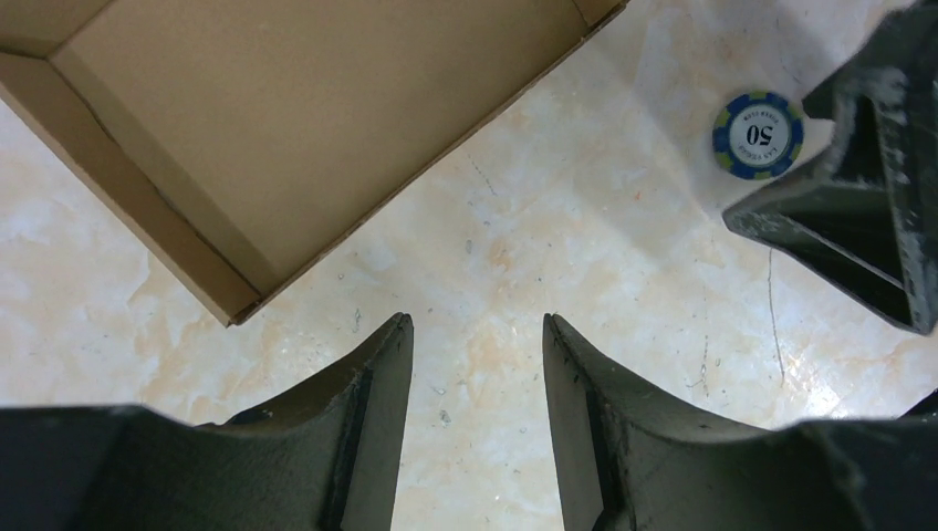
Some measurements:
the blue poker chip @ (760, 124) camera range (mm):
216
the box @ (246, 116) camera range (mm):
201
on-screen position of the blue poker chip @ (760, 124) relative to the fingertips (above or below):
above
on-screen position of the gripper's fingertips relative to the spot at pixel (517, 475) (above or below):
above
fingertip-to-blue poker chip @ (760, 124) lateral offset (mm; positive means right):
129
